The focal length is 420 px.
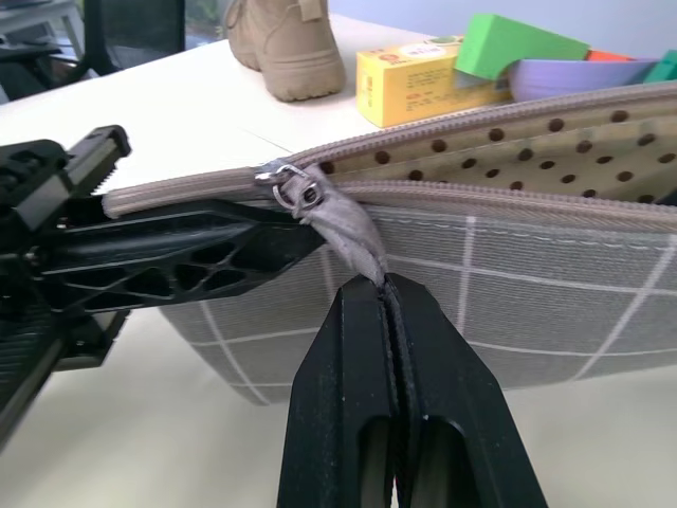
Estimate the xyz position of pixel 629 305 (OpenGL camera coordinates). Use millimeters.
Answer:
(84, -15, -118)

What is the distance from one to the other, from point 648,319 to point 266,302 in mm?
113

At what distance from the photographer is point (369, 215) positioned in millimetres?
99

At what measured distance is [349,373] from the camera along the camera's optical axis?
0.207 ft

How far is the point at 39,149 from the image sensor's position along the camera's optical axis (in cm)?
11.6

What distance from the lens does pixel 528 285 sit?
0.362ft

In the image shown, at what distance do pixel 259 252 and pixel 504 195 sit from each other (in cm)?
5.8

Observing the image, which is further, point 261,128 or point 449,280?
point 261,128

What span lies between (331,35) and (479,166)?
1.365 ft

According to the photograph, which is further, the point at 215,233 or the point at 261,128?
the point at 261,128

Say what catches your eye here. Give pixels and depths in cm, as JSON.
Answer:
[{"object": "grid pouch", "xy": [497, 308], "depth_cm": 11.7}]

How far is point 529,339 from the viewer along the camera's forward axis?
126 millimetres

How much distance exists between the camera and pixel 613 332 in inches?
5.01

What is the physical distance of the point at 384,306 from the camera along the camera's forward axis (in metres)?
0.082

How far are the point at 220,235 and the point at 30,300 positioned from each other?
0.176ft

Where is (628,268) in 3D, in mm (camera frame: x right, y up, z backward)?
(77, -4, -108)

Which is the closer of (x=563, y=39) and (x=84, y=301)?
(x=84, y=301)

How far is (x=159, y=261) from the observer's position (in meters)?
0.101
